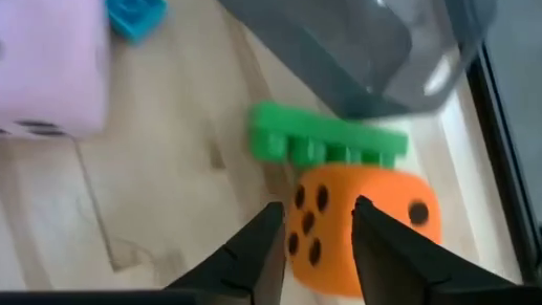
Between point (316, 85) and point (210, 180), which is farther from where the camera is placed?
point (316, 85)

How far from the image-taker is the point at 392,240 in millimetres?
74

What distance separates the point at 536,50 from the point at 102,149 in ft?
7.821

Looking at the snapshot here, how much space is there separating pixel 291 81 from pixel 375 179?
0.116 m

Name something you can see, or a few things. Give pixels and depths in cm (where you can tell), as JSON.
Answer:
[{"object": "green brick", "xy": [324, 143], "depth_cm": 25.0}, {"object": "orange dotted die", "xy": [418, 227]}]

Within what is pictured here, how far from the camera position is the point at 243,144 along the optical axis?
261 millimetres

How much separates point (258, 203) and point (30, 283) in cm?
14.8

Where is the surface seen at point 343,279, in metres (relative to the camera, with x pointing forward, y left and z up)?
(0.192, -0.042, -0.073)

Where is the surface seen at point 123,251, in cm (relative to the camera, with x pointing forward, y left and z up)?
(22.5, 9.6, -6.4)

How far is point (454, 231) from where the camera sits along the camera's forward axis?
324mm

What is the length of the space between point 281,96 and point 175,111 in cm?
8.3

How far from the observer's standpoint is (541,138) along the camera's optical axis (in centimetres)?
179.7

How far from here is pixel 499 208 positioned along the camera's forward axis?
0.348 metres

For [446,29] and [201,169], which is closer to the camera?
[201,169]

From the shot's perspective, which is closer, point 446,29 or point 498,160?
point 446,29

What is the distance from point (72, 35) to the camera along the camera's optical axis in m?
0.157

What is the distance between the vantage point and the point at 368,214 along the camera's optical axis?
91 mm

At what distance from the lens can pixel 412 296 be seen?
6.2 cm
